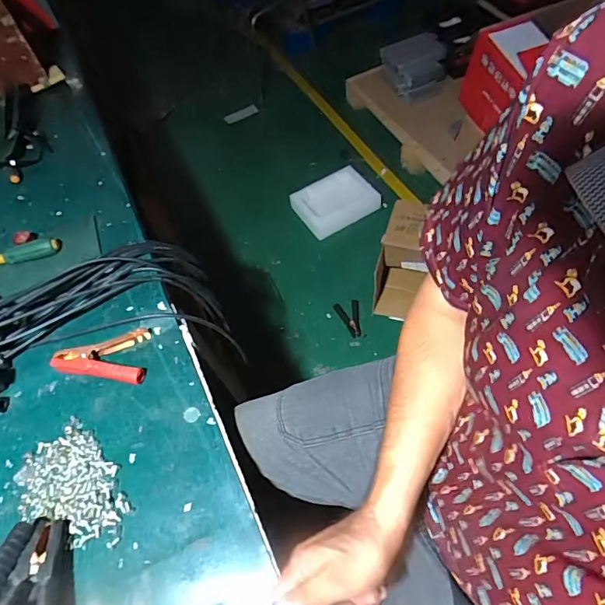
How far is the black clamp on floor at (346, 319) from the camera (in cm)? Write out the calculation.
Endpoints: (353, 299), (353, 338)
Physical span ≈ 13.5 cm
Span in the image = 338 - 299 = 39 px
Focal length ≈ 430 px
Depth = focal length · physical span / span in the image = 430 · 13.5 / 39 = 148.8 cm
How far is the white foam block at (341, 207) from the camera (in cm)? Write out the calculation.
Endpoints: (301, 220), (370, 183)
Physical span ≈ 32.8 cm
Span in the image = √((370 - 301)² + (220 - 183)²) = 78 px
Depth = focal length · physical span / span in the image = 430 · 32.8 / 78 = 180.8 cm
